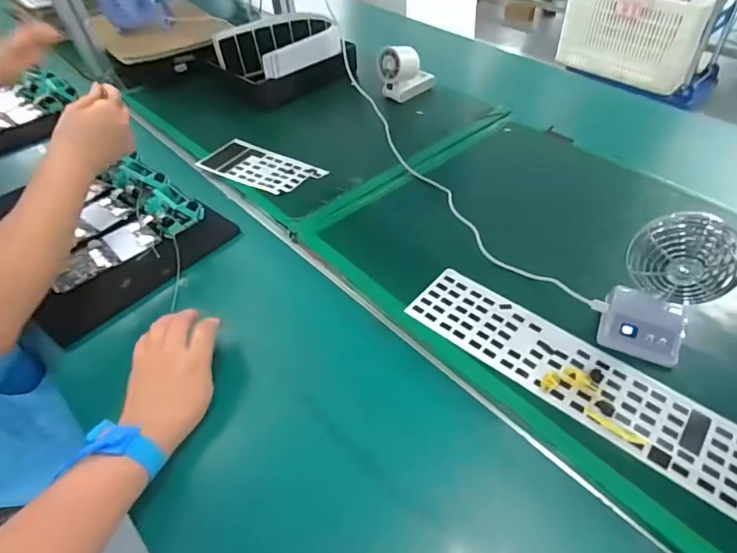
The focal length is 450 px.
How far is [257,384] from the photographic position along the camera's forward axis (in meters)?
0.504

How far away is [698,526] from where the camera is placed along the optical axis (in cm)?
34.7

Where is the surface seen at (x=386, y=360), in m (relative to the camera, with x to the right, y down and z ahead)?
(0.021, 0.094, 0.505)

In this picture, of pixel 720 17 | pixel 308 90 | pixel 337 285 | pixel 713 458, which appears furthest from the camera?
pixel 720 17

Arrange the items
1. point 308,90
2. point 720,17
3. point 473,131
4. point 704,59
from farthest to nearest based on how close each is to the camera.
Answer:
point 704,59 > point 720,17 > point 308,90 > point 473,131

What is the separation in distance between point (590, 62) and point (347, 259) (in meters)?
2.236

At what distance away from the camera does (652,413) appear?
41.7 cm

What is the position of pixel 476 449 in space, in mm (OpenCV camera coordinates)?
(108, 171, 440)

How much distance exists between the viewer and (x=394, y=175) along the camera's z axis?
0.706 metres

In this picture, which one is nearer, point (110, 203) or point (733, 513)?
point (733, 513)

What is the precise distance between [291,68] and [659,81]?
6.577ft

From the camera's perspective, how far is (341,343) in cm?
52.9

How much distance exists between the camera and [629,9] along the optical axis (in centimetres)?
192.4

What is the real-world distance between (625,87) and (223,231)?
2410 millimetres

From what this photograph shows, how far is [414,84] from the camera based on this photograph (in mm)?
864

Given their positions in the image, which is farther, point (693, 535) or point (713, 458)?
point (713, 458)

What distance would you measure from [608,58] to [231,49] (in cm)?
202.0

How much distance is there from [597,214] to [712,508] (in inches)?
17.91

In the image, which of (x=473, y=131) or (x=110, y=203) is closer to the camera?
(x=110, y=203)

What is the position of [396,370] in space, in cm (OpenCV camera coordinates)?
(3.2, 10.4, 49.6)

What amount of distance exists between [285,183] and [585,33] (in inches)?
83.74

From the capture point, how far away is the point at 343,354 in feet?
1.710

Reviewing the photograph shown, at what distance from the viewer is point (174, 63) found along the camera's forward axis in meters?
0.939
